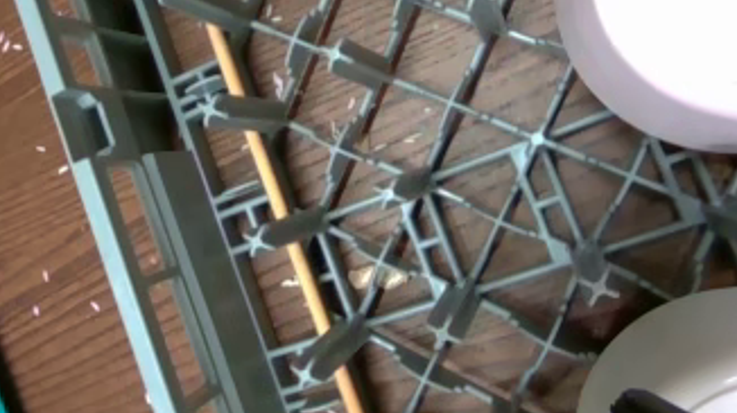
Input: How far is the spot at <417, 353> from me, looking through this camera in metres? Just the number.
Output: 0.35
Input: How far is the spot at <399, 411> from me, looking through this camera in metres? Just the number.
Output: 0.36
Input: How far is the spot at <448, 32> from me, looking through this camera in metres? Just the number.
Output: 0.34
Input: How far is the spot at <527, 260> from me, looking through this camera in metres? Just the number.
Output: 0.33
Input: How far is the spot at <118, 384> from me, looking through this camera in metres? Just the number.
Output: 0.39
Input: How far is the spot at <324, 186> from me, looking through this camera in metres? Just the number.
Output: 0.35
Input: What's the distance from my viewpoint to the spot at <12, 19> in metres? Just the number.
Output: 0.39
